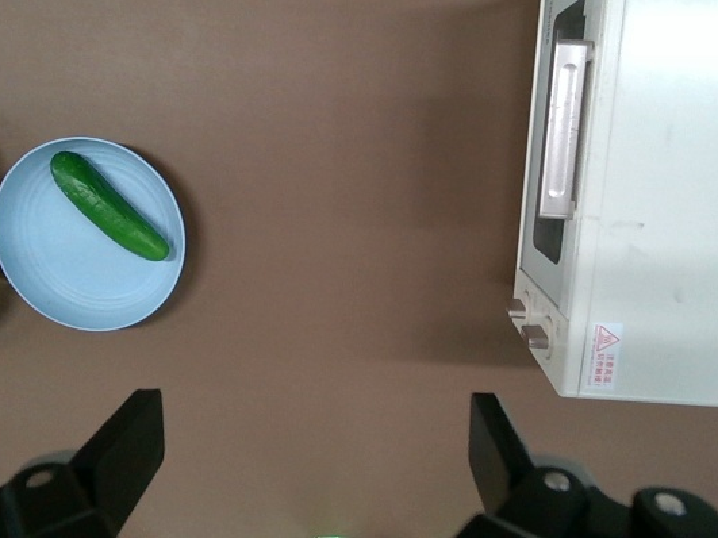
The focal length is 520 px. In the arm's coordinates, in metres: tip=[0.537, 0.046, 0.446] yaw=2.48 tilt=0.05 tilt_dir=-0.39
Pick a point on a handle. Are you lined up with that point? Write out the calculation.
Handle: at (563, 131)
Spot straight below the gripper: (369, 205)
Gap right in the picture ≈ 0.153 m
Gap up in the picture ≈ 0.077 m
Picture right, in the arm's axes = (cos(yaw), sin(yaw)) = (cos(2.48), sin(2.48)) = (-0.789, 0.614)
Picture up, in the arm's axes = (-sin(yaw), cos(yaw)) = (-0.614, -0.789)
Move = gap right × picture right + gap up × picture up = 0.153 × (-0.789, 0.614) + 0.077 × (-0.614, -0.789) = (-0.168, 0.033) m
New position = tip + move = (0.537, 0.046) + (-0.168, 0.033) = (0.369, 0.079) m
Length of the move = √((-0.168)² + 0.033²) = 0.171 m
Lined up (within 0.02 m)? 0.171 ≥ 0.02, so no
